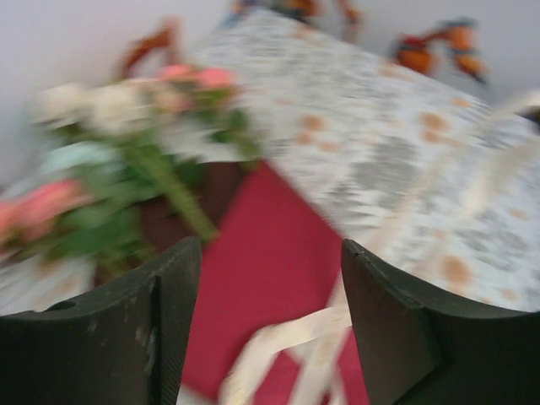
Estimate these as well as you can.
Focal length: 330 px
The distance from the gripper fingertips to the cream ribbon at [314, 337] is what? Answer: About 22.0 cm.
The distance from the gripper fingertips to the red paper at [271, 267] is what? Answer: About 22.1 cm.
